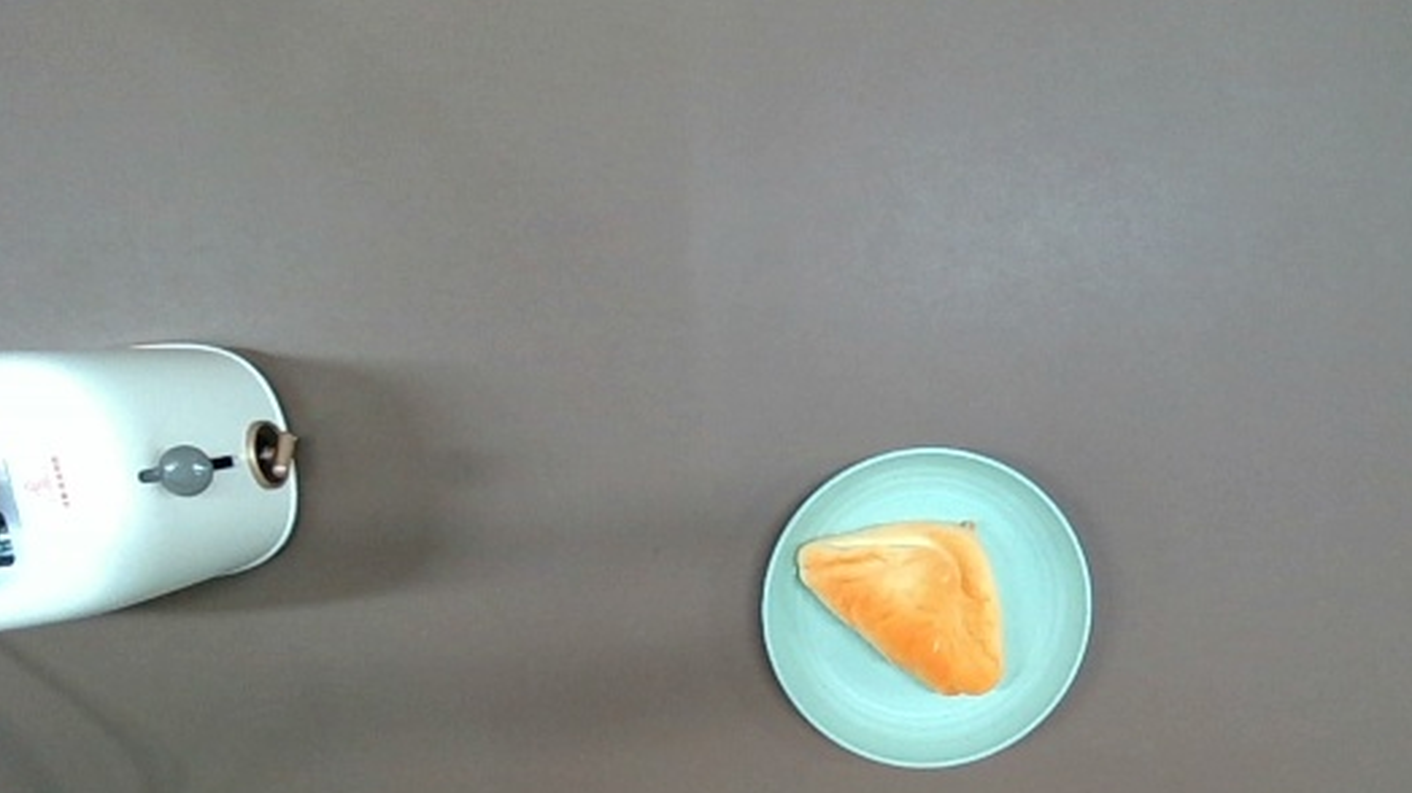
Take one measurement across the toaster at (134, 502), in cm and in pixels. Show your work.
True size ≈ 12.6 cm
Endpoints: (127, 352), (140, 602)
Apparent size = √((140 − 127)² + (602 − 352)²) = 250 px
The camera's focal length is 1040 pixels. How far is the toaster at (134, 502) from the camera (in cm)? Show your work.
Depth = focal length × true size / apparent size = 1040 × 12.6 / 250 = 52.4 cm
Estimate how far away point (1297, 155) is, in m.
0.615
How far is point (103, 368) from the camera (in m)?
0.493
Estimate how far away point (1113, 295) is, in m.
0.626
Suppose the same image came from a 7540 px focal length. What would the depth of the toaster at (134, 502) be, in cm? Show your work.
Depth = focal length × true size / apparent size = 7540 × 12.6 / 250 = 380.0 cm
